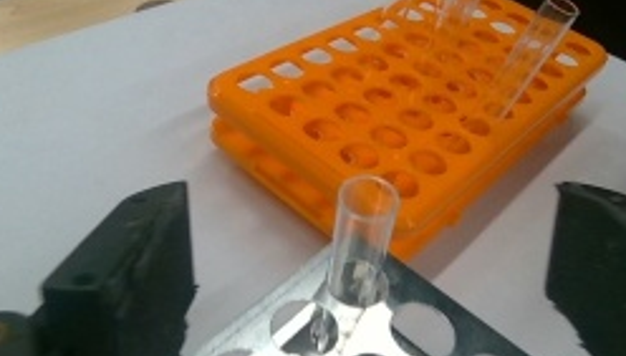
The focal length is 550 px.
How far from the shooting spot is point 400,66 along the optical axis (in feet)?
0.994

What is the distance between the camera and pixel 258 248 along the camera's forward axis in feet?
0.846

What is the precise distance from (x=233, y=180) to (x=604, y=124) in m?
0.265

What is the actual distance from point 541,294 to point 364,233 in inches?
6.72

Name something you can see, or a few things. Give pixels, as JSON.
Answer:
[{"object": "clear test tube", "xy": [362, 241]}]

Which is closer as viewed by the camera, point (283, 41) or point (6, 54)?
point (6, 54)

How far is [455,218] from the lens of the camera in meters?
0.266

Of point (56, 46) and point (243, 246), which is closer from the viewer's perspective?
point (243, 246)

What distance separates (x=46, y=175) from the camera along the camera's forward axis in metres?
0.272

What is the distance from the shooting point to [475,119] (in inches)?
10.98

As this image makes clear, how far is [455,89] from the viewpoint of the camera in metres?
0.304

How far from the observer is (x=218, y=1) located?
0.427 m

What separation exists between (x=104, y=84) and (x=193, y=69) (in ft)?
0.183

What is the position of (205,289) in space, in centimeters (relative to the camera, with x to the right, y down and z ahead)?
(-4.7, 4.9, 23.7)

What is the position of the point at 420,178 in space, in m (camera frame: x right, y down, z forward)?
(0.046, 0.000, 0.238)

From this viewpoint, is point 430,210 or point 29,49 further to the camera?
point 29,49

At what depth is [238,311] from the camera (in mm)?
232

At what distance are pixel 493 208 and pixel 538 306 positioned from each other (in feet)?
0.211
